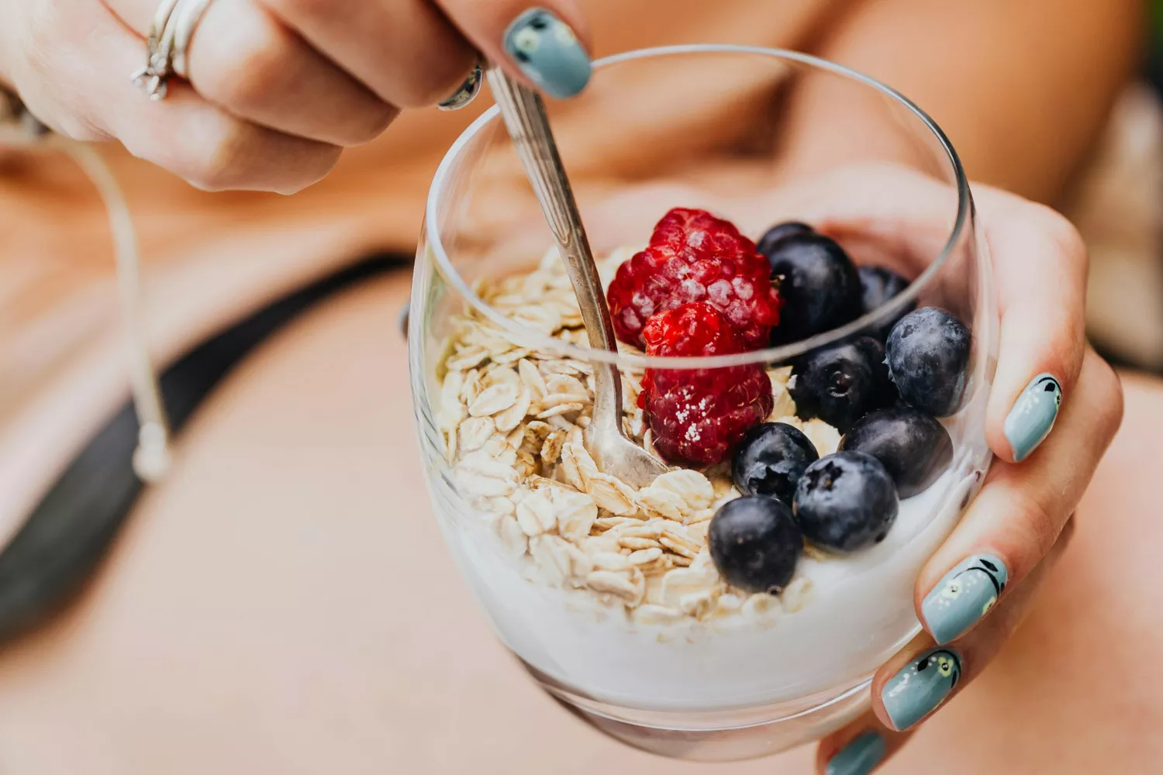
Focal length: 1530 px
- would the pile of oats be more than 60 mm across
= no
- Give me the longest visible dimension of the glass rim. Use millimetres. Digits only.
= 75
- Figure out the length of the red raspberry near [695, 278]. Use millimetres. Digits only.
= 25
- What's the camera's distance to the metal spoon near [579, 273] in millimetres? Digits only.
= 230
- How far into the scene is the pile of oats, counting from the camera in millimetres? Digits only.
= 227
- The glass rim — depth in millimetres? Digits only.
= 199
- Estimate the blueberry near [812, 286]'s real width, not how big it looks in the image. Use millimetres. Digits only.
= 17
